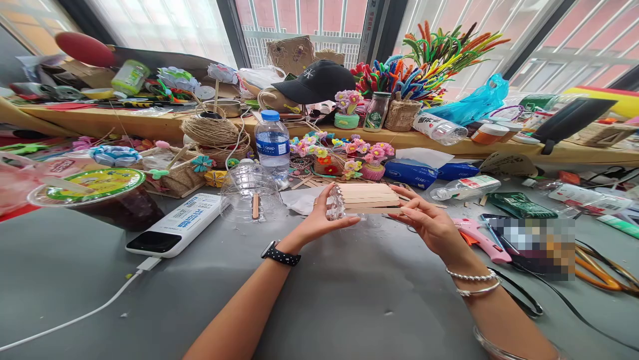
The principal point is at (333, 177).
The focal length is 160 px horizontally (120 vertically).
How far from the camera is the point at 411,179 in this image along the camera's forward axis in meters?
0.448

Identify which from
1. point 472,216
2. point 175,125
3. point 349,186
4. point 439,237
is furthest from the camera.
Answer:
point 175,125

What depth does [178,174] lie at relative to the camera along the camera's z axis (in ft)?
1.044

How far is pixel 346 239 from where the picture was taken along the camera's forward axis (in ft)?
0.994

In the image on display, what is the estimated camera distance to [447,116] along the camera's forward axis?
0.485m

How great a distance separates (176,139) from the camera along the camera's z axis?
0.524 meters

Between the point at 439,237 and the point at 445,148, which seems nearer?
the point at 439,237

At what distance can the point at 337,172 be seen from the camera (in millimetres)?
465

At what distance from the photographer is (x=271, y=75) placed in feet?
1.993

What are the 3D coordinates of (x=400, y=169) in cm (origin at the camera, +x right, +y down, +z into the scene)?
(19.2, -3.0, 45.3)

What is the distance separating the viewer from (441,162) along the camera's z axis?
1.363ft

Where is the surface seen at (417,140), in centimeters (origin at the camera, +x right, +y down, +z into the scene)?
(24.3, -14.1, 45.5)

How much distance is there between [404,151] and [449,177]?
18.9cm

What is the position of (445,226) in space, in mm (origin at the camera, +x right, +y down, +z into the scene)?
(144, 83, 202)

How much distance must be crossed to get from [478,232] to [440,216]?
18.3 centimetres

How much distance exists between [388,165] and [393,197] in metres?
0.243

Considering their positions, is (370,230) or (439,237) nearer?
(439,237)

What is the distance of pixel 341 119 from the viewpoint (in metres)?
0.435

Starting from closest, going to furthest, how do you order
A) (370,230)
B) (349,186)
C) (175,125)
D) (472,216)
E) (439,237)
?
(439,237)
(349,186)
(370,230)
(472,216)
(175,125)

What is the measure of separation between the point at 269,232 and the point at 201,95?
0.765m

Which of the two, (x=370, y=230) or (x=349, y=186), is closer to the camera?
(x=349, y=186)

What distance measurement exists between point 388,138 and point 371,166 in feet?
0.373

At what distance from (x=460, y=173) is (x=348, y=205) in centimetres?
44.6
